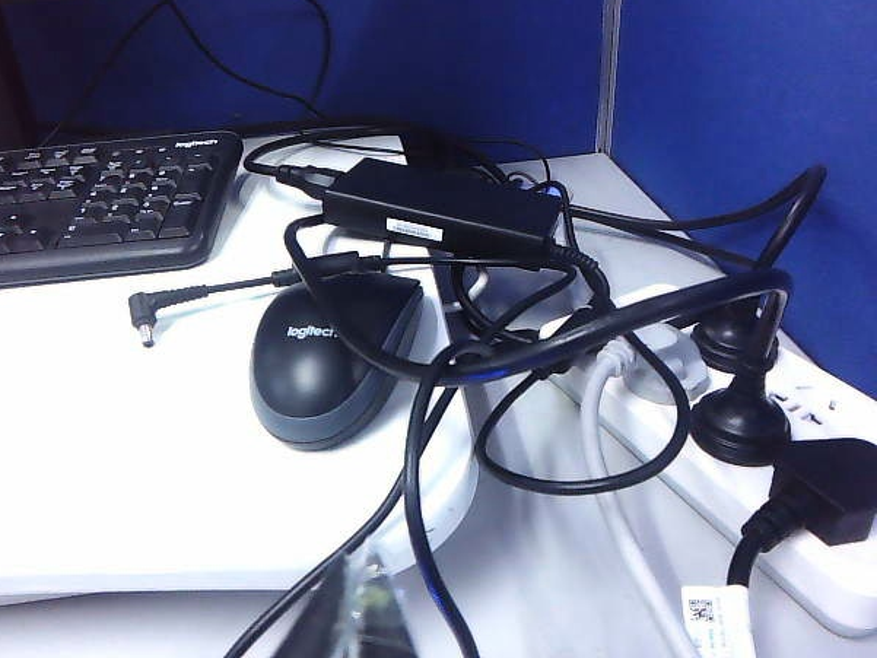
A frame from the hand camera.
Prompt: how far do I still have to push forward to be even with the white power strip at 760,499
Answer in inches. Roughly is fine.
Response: 4 in

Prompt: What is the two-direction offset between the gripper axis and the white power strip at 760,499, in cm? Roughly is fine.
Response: Right by 13 cm and down by 10 cm

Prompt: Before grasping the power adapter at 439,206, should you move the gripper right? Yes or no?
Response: Yes

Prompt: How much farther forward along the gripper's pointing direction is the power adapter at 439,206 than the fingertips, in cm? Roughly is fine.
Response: 28 cm

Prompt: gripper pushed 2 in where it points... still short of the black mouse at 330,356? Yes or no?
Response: Yes

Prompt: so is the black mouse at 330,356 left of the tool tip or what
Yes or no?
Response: Yes

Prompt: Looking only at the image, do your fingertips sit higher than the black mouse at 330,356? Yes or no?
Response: No

